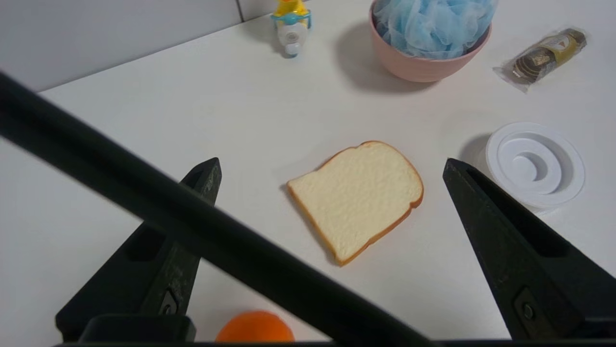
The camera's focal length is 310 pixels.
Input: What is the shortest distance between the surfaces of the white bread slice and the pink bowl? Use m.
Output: 0.092 m
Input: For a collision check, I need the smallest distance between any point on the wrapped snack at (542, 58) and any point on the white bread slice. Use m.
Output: 0.209 m
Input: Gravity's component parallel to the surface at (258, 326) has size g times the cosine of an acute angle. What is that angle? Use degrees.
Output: 58°
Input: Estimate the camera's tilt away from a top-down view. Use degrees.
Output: 26°
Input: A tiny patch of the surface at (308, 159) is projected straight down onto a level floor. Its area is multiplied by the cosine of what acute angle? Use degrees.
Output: 0°
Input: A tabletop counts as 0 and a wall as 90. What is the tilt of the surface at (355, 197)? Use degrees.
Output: 0°
